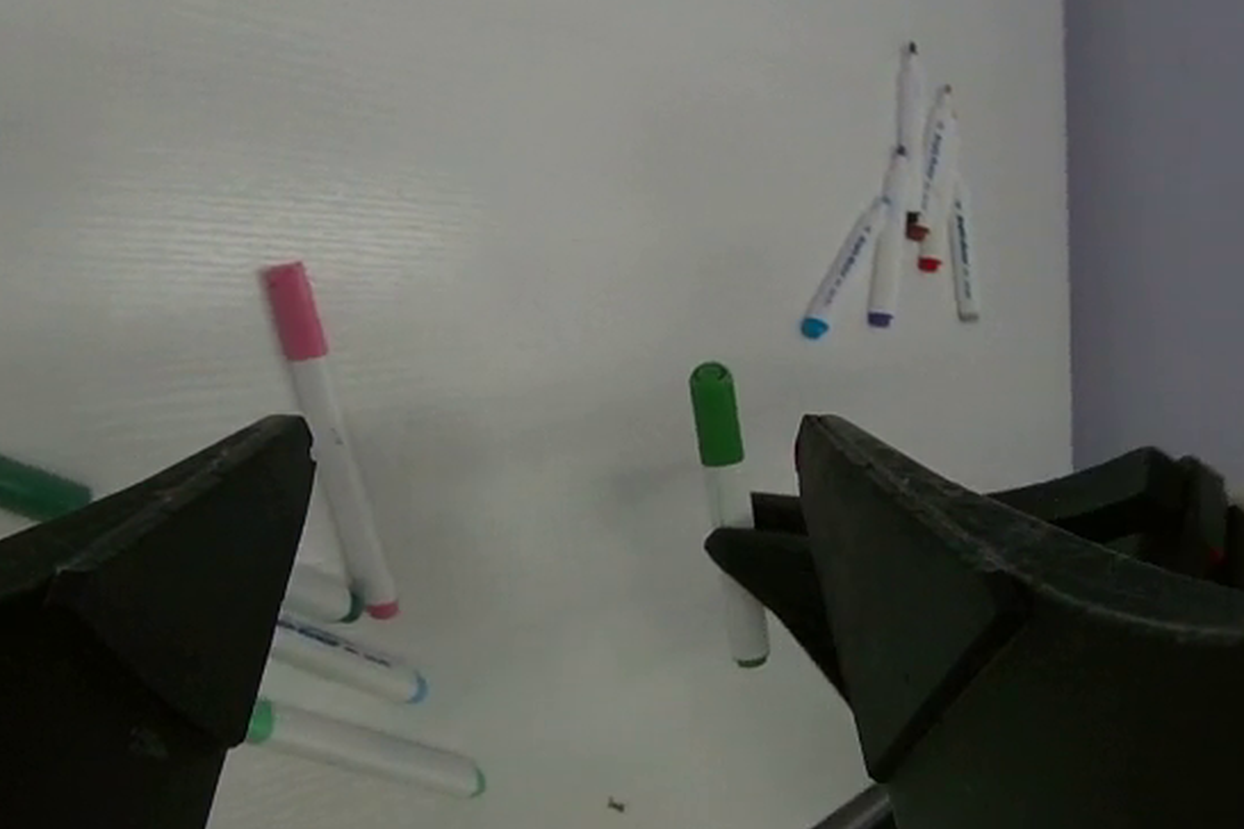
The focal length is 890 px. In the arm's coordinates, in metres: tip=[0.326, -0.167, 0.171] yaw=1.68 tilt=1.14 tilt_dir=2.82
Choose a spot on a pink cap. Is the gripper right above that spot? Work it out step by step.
Pink cap: pixel (290, 294)
Spot straight below the gripper: (213, 417)
Error right in the picture ≈ 0.020 m
Error up in the picture ≈ 0.038 m
Picture right, in the arm's axes = (cos(yaw), sin(yaw)) = (cos(1.68), sin(1.68)) = (-0.109, 0.994)
Picture up, in the arm's axes = (-sin(yaw), cos(yaw)) = (-0.994, -0.109)
Move = error right × picture right + error up × picture up = 0.020 × (-0.109, 0.994) + 0.038 × (-0.994, -0.109) = (-0.040, 0.016) m
New position = tip + move = (0.326, -0.167) + (-0.040, 0.016) = (0.286, -0.151) m
Distance to move = √((-0.040)² + 0.016²) = 0.043 m
Lined up (within 0.02 m)? 0.043 ≥ 0.02, so no
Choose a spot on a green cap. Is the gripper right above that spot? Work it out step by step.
Green cap: pixel (714, 399)
Spot straight below the gripper: (213, 417)
Error right in the picture ≈ 0.097 m
Error up in the picture ≈ 0.005 m
Picture right, in the arm's axes = (cos(yaw), sin(yaw)) = (cos(1.68), sin(1.68)) = (-0.109, 0.994)
Picture up, in the arm's axes = (-sin(yaw), cos(yaw)) = (-0.994, -0.109)
Move = error right × picture right + error up × picture up = 0.097 × (-0.109, 0.994) + 0.005 × (-0.994, -0.109) = (-0.016, 0.096) m
New position = tip + move = (0.326, -0.167) + (-0.016, 0.096) = (0.310, -0.071) m
Distance to move = √((-0.016)² + 0.096²) = 0.097 m
Lined up (within 0.02 m)? 0.097 ≥ 0.02, so no
